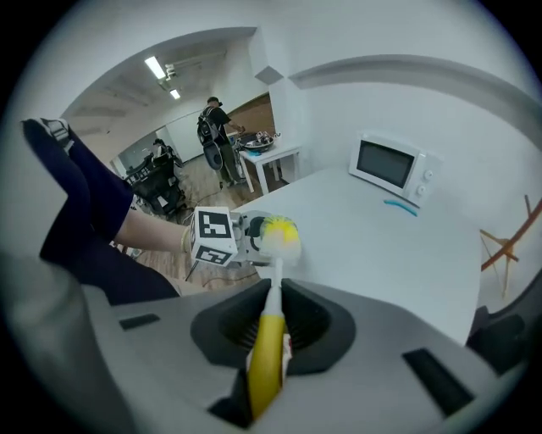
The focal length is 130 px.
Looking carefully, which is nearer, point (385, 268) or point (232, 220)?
point (232, 220)

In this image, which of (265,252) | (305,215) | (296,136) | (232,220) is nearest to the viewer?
(265,252)

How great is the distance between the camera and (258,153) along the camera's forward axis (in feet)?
3.843

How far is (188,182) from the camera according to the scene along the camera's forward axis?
3.221 m

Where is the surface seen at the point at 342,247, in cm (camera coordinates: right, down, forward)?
(21.8, 10.6, 37.7)

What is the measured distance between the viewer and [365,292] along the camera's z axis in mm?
269

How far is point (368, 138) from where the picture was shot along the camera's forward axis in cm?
46.5

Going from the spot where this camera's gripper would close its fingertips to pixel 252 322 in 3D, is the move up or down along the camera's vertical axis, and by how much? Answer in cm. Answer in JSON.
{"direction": "down", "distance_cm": 2.7}

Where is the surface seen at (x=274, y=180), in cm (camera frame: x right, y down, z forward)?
(0.4, -62.8, 225.4)

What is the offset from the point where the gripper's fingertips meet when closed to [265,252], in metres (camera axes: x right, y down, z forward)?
(-0.006, -0.002, 0.066)

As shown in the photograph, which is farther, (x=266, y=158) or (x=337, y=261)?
(x=266, y=158)

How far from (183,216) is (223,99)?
11.440 feet

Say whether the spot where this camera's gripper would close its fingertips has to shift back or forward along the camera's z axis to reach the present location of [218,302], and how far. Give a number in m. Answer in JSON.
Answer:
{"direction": "back", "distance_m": 0.047}

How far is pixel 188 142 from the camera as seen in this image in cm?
470.3

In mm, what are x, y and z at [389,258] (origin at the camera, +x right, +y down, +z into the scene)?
(363, 136, 311)

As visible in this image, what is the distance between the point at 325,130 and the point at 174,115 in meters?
6.655

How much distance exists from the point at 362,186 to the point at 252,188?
6.116 ft

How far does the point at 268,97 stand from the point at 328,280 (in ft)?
7.777

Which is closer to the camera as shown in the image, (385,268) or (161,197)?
(385,268)

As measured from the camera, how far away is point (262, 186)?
1309 millimetres

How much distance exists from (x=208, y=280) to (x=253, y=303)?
1395 mm

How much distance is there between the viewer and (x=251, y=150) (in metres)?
1.170

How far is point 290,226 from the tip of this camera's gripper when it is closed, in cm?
10.2

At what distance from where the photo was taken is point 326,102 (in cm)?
88.7

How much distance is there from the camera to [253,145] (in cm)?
116.9

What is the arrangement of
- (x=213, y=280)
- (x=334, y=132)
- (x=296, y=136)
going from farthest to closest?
(x=296, y=136)
(x=213, y=280)
(x=334, y=132)

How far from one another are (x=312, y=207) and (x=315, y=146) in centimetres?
111.8
